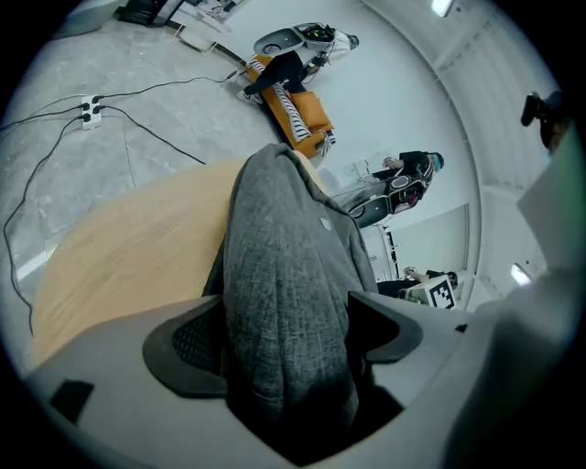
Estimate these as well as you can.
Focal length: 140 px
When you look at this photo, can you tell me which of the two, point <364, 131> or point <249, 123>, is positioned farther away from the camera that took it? point <364, 131>
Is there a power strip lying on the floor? Yes, there is.
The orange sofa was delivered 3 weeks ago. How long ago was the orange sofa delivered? 3 weeks ago
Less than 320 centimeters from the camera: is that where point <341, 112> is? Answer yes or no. Yes.
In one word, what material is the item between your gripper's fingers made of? Fabric
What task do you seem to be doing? Handling a grey fabric item
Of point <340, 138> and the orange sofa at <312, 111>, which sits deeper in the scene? point <340, 138>
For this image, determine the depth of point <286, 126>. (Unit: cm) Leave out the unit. 135
